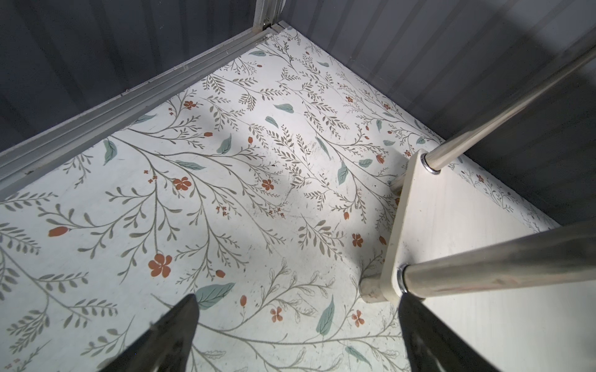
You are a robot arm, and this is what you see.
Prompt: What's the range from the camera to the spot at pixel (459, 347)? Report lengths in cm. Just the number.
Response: 6

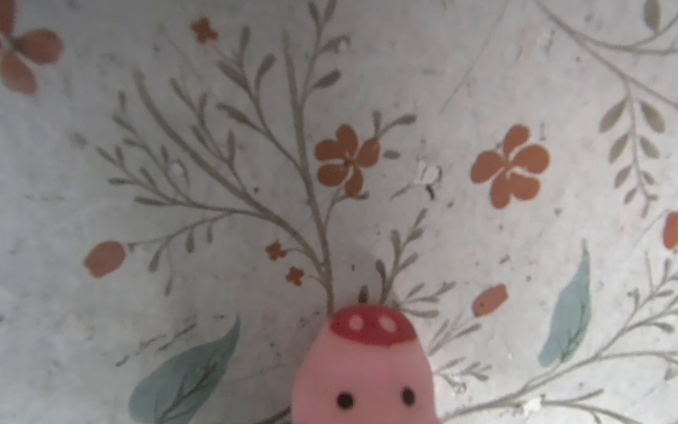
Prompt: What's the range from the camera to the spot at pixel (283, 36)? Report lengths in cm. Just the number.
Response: 7

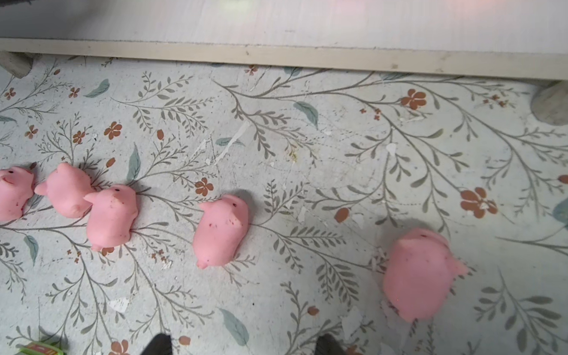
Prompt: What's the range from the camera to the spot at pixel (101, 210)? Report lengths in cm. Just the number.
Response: 19

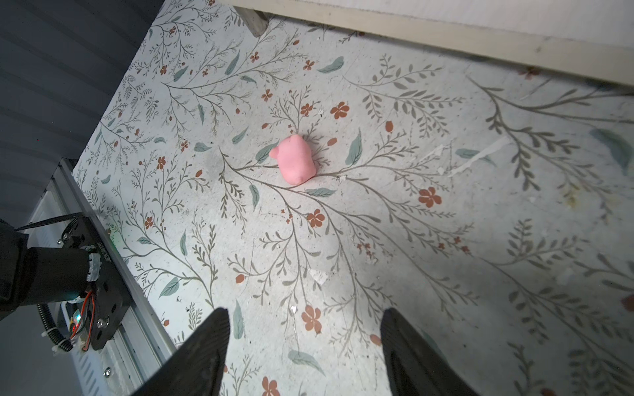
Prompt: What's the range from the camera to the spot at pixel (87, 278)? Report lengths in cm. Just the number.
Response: 29

